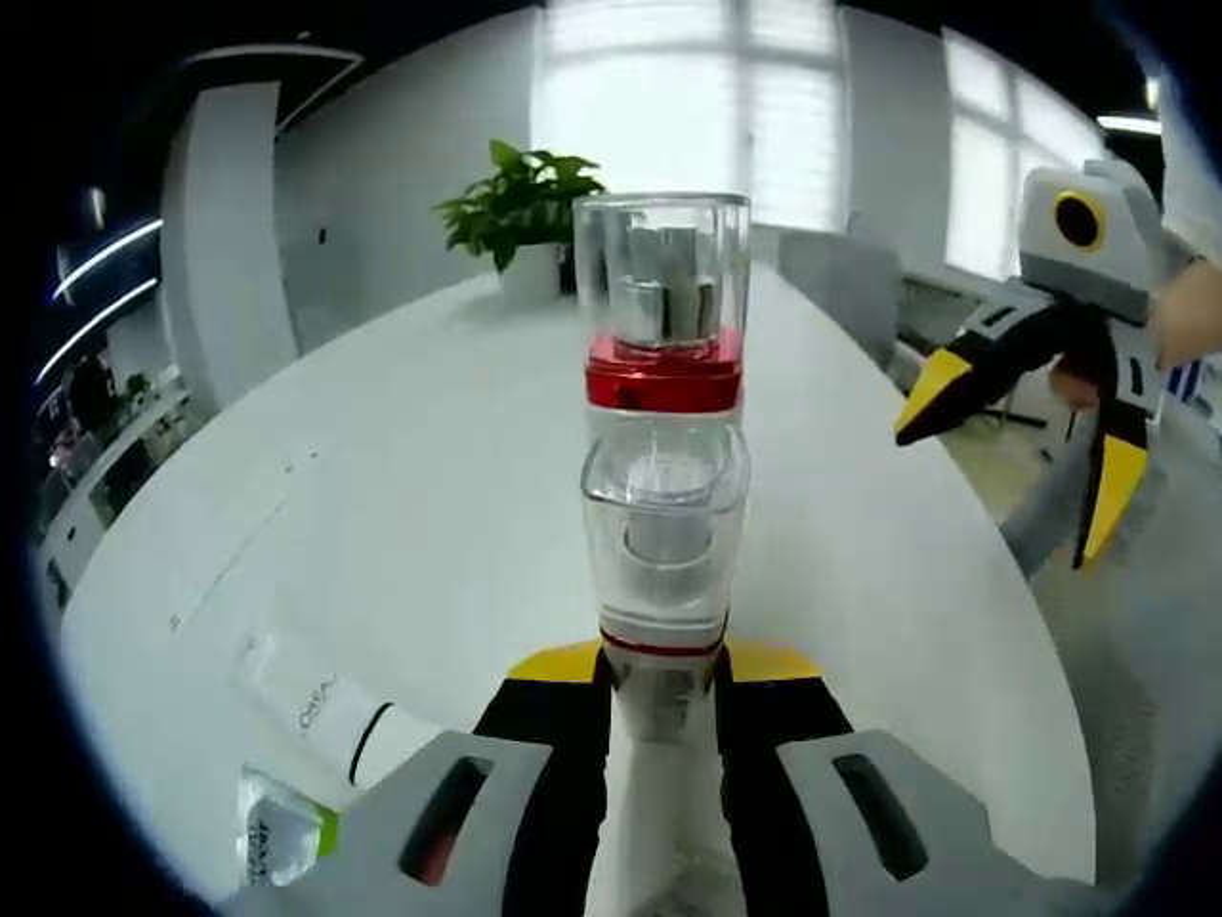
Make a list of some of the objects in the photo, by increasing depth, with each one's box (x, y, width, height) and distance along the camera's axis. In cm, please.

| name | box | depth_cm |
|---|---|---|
| green potted plant | [435, 139, 170, 161] | 59.2 |
| gray chair | [777, 229, 126, 142] | 122.3 |

